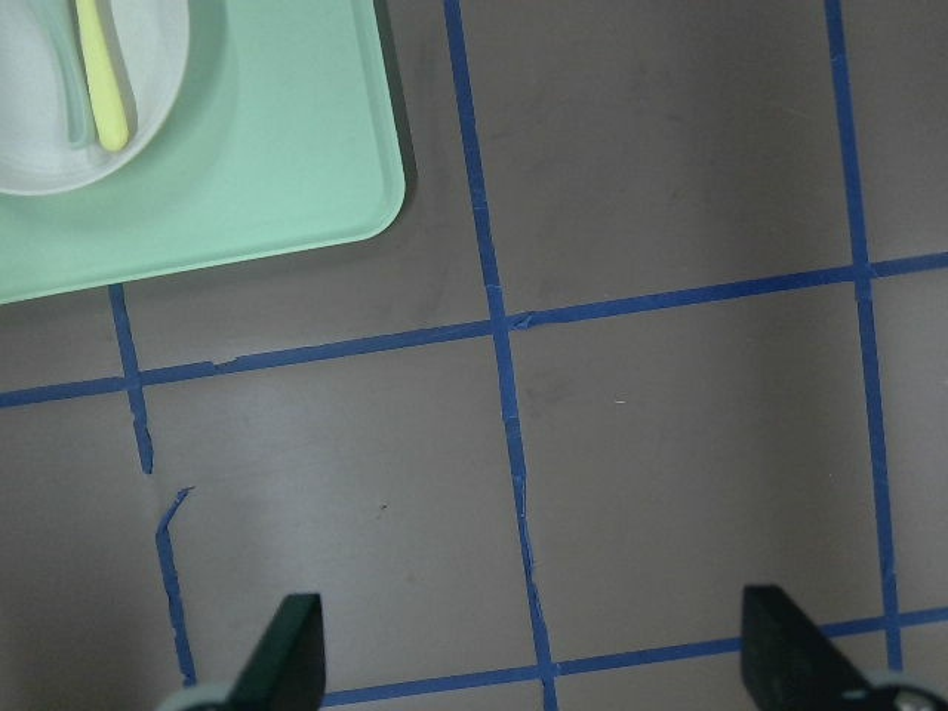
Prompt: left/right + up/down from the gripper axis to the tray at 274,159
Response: 0.144 metres to the left, 0.155 metres up

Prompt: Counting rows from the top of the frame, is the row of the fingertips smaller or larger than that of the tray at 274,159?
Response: larger

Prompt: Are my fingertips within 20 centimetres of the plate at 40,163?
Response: no

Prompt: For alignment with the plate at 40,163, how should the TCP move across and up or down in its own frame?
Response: 0.296 metres to the left, 0.153 metres up

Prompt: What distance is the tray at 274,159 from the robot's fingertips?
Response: about 0.365 metres

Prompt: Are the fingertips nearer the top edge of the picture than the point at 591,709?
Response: yes

